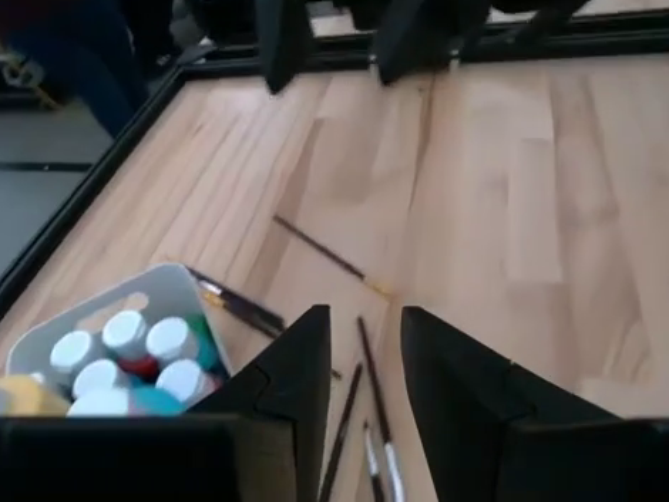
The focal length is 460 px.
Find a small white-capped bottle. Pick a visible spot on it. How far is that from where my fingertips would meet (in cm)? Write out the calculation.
Where the fingertips would meet: pixel (368, 330), depth ≈ 11.0 cm
Small white-capped bottle: pixel (101, 376), depth ≈ 26.9 cm
Forward = object depth - fingertip depth = 26.9 - 11.0 = 15.9 cm
Right of the fingertips ≈ -14.2 cm
Down from the fingertips ≈ 5.5 cm
Straight-line distance = √(forward² + right² + down²) = √(15.9² + (-14.2)² + 5.5²) = 22.0 cm
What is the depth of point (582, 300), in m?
0.35
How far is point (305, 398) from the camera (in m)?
0.07
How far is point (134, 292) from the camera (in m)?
0.35
